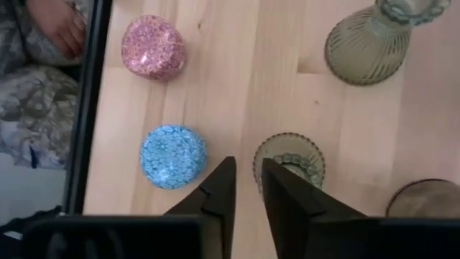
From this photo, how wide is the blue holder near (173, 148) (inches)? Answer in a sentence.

The span of the blue holder near (173, 148) from edge to edge is 2.5 inches.

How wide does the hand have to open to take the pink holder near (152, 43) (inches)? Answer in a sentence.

The true width of the pink holder near (152, 43) is 2.6 inches.

